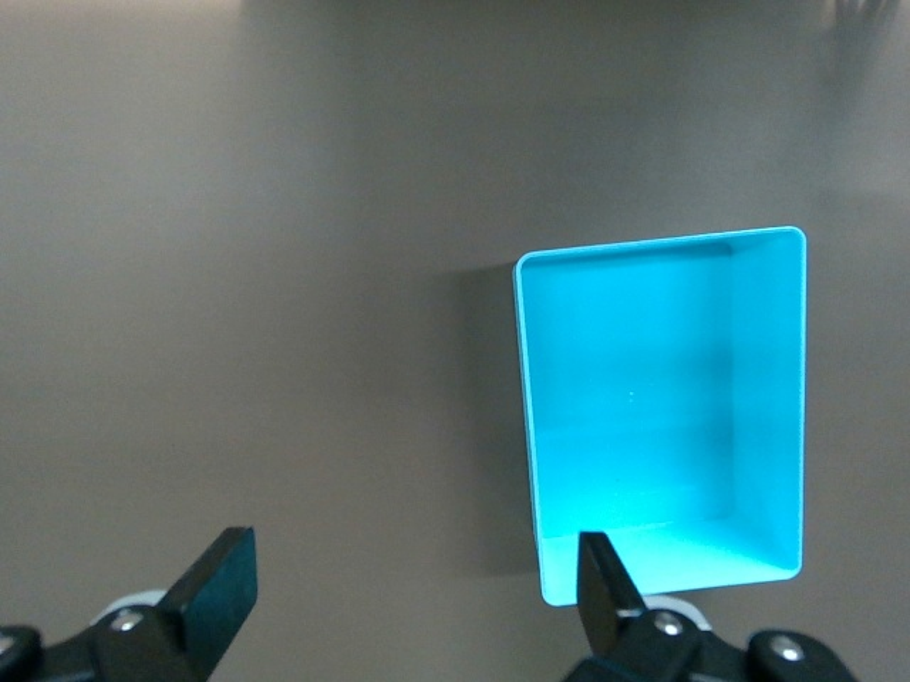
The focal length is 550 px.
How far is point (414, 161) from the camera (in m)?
0.510
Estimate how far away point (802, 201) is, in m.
0.526
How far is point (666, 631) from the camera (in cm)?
10.2
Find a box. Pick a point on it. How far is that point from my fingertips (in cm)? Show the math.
Where the fingertips would meet: pixel (422, 543), depth: about 16.4 cm
Box: pixel (661, 414), depth: about 56.0 cm
Forward = object depth - fingertip depth = 56.0 - 16.4 = 39.6 cm
Right of the fingertips: about 21.8 cm
Down from the fingertips: about 1.3 cm
Distance = sqrt(forward^2 + right^2 + down^2) = sqrt(39.6^2 + 21.8^2 + 1.3^2) = 45.2 cm
